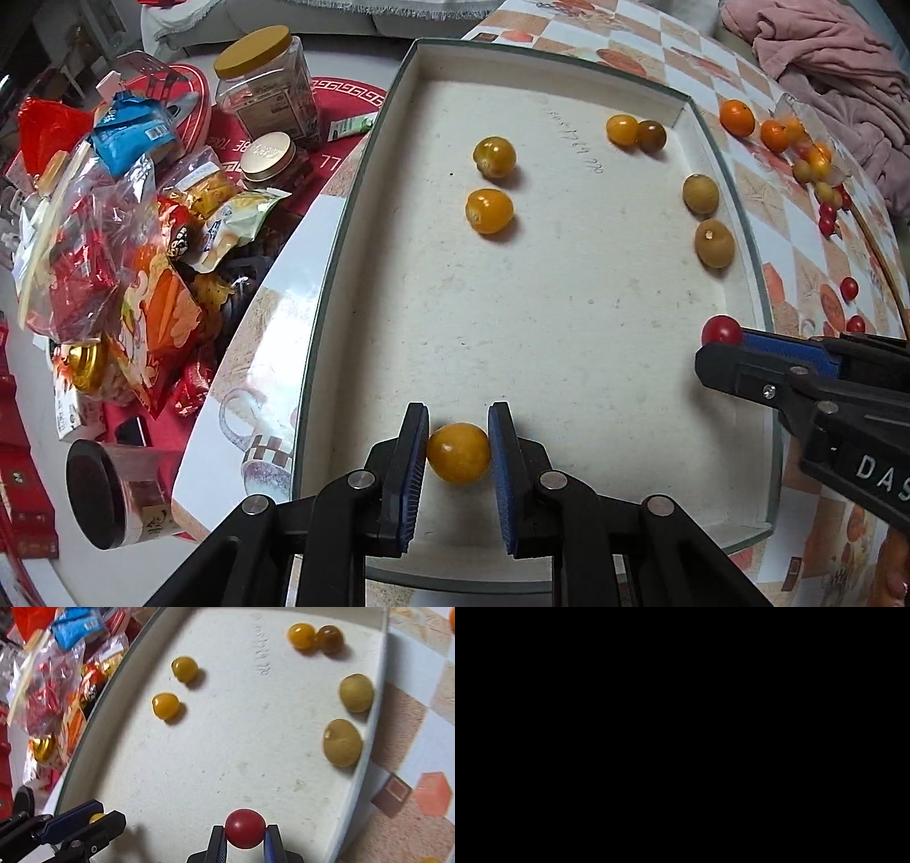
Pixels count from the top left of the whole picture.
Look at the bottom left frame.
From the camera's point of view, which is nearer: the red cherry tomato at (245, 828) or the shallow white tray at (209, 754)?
the red cherry tomato
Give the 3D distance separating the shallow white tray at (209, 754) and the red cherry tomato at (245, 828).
7.8 cm
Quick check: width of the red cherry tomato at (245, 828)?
2.0 cm
